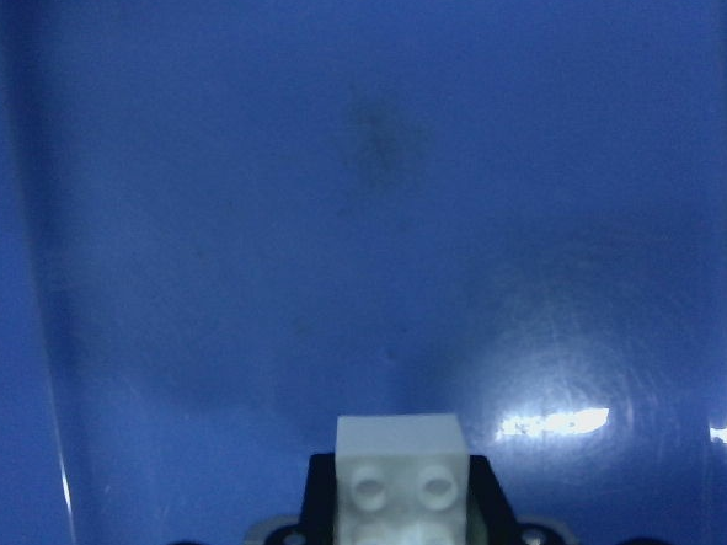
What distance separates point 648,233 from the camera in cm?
Approximately 17.9 centimetres.

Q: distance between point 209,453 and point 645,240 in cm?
Approximately 15.4 centimetres.

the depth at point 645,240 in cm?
Approximately 18.0 centimetres.

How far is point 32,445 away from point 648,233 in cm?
Approximately 20.3 centimetres.

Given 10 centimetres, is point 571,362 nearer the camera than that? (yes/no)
No.

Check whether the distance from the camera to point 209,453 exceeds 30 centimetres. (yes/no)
No.

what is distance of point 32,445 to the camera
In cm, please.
Approximately 17.5 centimetres.

